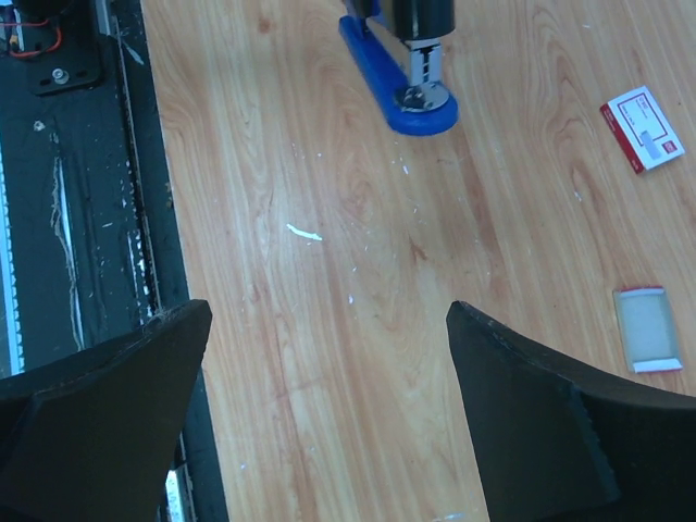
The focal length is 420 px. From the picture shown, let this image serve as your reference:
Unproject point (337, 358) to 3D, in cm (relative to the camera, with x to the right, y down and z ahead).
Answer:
(-0.6, 8.5, 35.8)

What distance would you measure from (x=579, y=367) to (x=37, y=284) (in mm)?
432

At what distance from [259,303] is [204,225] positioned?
87 millimetres

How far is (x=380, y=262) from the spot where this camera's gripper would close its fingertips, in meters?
0.223

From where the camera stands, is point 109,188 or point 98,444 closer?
point 98,444

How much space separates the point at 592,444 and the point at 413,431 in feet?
1.000

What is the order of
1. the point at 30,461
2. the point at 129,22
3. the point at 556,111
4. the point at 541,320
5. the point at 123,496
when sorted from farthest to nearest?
1. the point at 129,22
2. the point at 556,111
3. the point at 541,320
4. the point at 123,496
5. the point at 30,461

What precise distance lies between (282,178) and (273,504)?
27.6 cm

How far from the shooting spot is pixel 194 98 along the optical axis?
1.307ft

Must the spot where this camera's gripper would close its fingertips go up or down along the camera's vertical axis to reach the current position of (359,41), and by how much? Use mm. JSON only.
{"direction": "up", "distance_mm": 155}

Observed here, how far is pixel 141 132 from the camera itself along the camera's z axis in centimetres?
40.0

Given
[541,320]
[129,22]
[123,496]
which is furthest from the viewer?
[129,22]

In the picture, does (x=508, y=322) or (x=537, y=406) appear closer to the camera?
(x=537, y=406)

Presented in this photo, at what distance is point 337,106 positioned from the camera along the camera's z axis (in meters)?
0.391

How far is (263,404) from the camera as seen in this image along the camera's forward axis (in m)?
0.355

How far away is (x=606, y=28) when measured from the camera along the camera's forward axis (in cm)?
39.0

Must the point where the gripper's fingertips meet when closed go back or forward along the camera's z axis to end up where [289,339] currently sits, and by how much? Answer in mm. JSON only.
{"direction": "forward", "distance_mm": 213}

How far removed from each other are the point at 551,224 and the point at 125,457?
0.364 metres

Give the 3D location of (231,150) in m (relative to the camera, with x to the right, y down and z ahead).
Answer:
(-0.105, -0.099, 0.389)

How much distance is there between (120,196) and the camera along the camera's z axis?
1.269 ft

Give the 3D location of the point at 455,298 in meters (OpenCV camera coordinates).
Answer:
(0.094, 0.034, 0.361)

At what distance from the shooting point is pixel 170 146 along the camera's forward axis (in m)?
0.392

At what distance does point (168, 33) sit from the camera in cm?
41.0

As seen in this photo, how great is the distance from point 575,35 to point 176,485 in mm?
536

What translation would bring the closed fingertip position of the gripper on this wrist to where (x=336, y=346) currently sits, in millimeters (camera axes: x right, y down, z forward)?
(-1, 55, 210)

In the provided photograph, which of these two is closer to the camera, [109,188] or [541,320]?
[541,320]

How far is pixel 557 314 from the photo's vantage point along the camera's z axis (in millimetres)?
355
